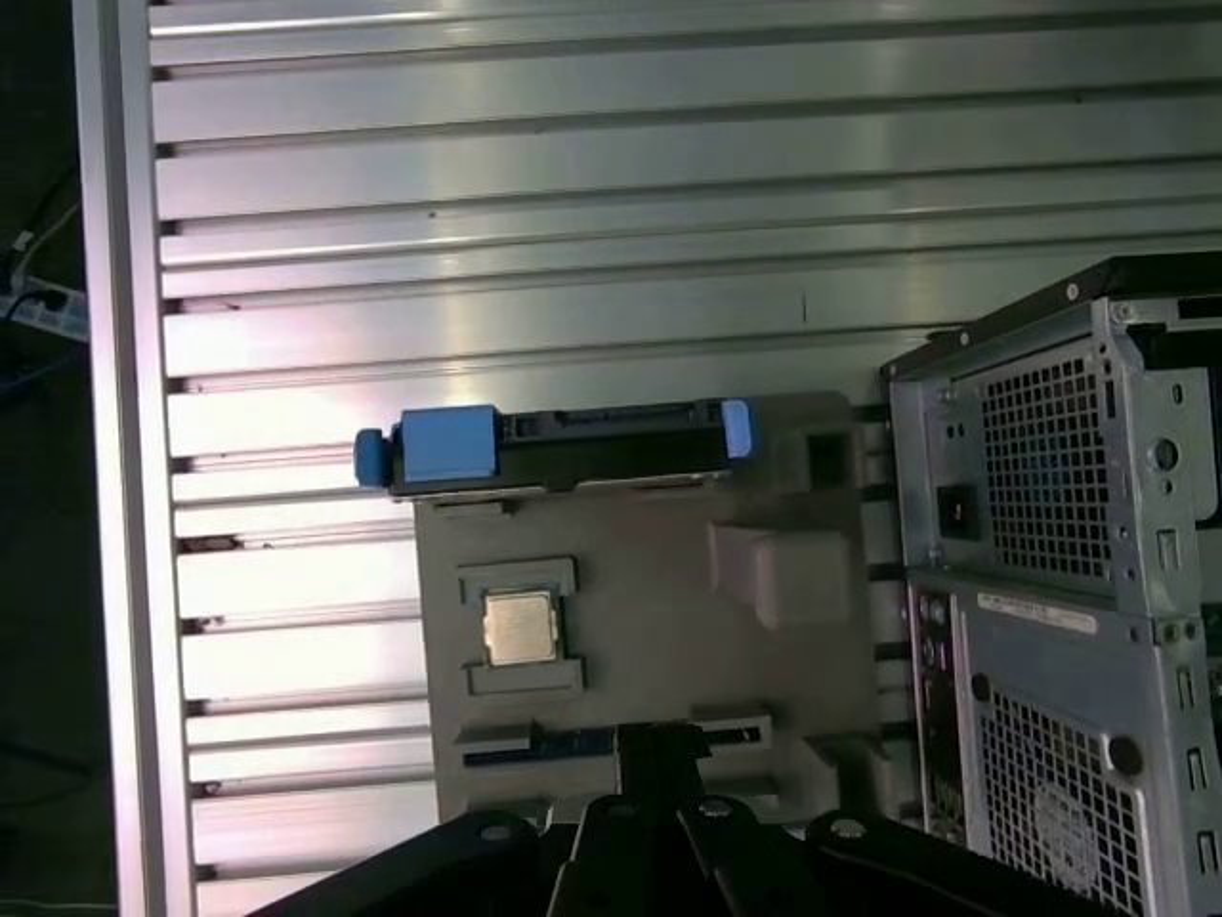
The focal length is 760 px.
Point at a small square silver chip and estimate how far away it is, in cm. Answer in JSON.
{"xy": [520, 619], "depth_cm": 35.4}
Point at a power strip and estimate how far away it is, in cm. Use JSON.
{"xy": [69, 323], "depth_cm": 117.9}
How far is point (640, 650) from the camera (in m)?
0.367
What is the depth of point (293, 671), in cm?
37.1
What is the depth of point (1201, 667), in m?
0.209
